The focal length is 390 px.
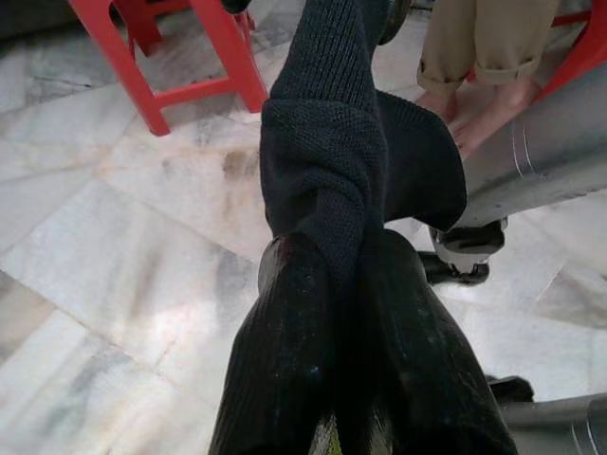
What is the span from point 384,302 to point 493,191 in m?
0.372

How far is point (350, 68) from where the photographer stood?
0.091 meters

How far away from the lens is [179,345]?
0.818 meters

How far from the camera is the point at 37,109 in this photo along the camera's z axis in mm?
1067

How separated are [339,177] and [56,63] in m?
1.345

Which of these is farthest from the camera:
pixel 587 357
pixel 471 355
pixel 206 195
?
pixel 206 195

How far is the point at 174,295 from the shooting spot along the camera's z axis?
85.5 centimetres

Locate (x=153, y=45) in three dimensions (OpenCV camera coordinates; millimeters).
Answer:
(-449, -526, 1116)

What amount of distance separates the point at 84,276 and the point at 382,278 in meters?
0.994

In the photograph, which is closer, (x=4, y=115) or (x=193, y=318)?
(x=193, y=318)

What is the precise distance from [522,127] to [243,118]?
2.488ft

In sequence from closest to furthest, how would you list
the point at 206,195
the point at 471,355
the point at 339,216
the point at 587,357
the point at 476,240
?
the point at 471,355 → the point at 339,216 → the point at 476,240 → the point at 587,357 → the point at 206,195

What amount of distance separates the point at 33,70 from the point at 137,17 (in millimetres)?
364

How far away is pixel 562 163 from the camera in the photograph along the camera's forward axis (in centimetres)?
31.8

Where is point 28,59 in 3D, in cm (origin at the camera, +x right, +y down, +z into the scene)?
(-82.1, -49.0, 113.0)

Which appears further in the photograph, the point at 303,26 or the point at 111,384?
the point at 111,384

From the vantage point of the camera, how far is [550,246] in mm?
820

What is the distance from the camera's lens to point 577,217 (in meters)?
0.835

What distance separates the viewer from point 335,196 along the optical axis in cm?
8.5

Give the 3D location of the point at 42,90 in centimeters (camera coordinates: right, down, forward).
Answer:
(-75.3, -38.3, 108.6)

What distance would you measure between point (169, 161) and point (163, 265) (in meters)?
0.269

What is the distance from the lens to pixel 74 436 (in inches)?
30.95
